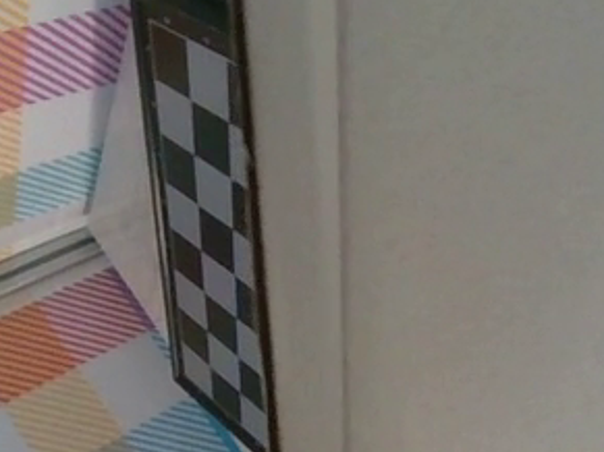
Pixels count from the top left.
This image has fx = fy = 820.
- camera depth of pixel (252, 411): 64.4 cm
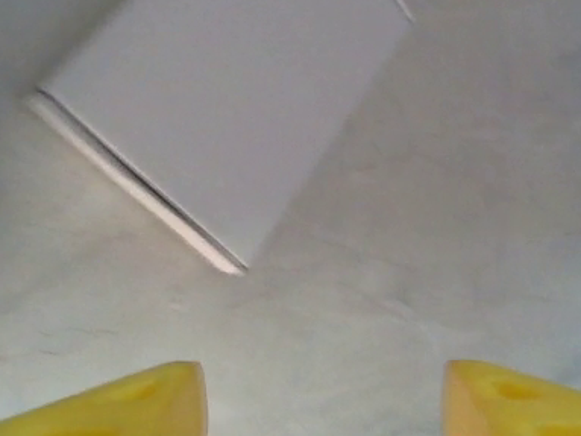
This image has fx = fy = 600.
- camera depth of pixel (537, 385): 8.1 cm
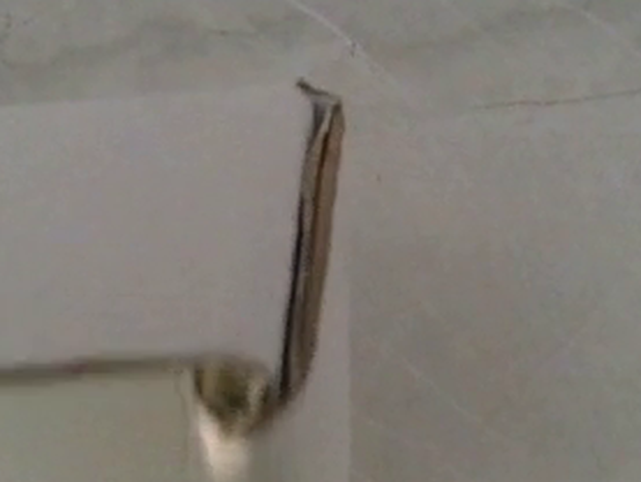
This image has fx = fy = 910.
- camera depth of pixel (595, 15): 14.1 cm
